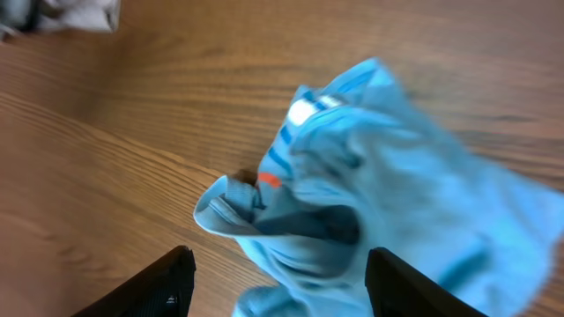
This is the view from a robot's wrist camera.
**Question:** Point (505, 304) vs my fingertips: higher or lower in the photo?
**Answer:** lower

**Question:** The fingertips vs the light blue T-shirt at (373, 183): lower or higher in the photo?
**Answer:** lower

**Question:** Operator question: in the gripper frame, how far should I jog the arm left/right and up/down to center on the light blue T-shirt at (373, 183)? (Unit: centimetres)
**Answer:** 6.0 centimeters to the right; 2.1 centimeters down

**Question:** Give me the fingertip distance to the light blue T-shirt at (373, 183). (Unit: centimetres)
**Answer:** approx. 11.0 centimeters

